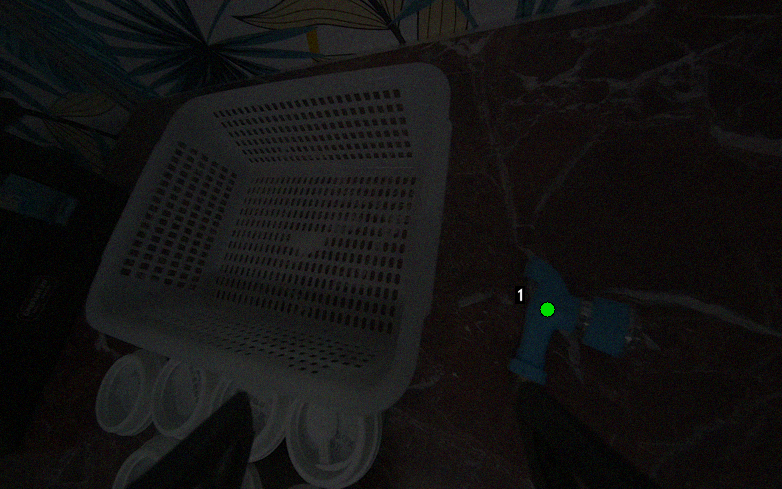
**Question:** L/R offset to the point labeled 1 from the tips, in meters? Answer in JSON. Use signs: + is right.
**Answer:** {"right_m": 0.132}

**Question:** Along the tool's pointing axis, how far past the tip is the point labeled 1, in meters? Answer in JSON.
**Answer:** {"answer_m": 0.116}

